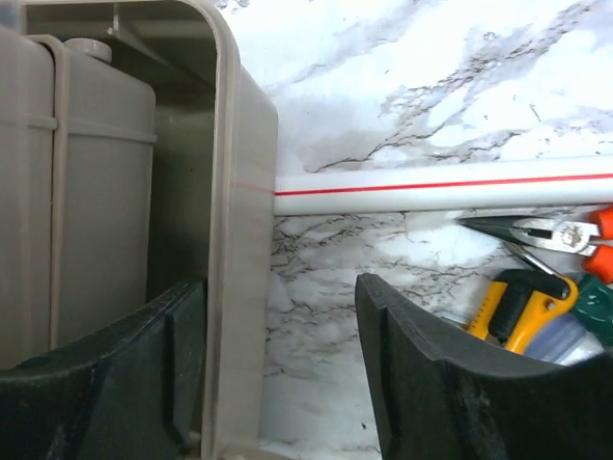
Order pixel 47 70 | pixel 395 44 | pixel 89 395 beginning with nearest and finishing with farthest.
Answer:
pixel 89 395 < pixel 47 70 < pixel 395 44

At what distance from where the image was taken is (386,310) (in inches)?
4.09

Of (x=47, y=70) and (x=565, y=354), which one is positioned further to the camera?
(x=565, y=354)

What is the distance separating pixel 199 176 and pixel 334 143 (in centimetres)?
8.8

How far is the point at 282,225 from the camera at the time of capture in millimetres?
271

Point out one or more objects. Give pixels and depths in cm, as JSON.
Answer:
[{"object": "beige base wall", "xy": [237, 292], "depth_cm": 16.2}]

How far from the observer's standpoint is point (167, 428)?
0.323 ft

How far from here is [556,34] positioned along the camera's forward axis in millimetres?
229

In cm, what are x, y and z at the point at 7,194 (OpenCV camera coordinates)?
(-10.0, -1.2, 13.2)

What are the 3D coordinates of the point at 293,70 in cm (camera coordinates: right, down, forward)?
(-0.9, -10.5, 26.7)

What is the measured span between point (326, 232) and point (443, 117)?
0.099 meters

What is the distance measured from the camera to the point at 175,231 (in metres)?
0.264

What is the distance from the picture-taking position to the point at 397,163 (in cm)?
25.2

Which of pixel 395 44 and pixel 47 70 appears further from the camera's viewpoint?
pixel 395 44

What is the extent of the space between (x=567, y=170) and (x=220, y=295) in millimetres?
182

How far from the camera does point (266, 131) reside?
215mm

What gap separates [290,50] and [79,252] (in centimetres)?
18.4

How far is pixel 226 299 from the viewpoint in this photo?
0.482 ft
